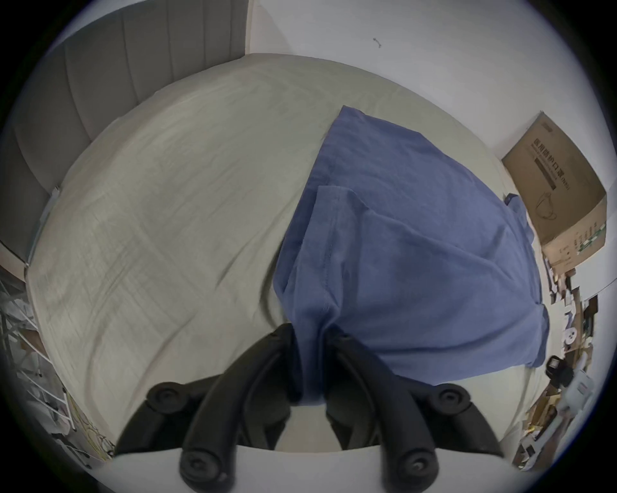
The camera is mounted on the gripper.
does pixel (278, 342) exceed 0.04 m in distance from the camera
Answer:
Yep.
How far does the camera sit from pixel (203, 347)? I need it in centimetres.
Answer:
Roughly 9.2 cm.
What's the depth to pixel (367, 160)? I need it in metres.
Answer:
Roughly 0.189 m.
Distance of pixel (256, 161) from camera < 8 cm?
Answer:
Nope.
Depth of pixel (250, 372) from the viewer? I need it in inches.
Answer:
Roughly 2.6 in.
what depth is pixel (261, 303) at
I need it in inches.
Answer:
Roughly 4.4 in.
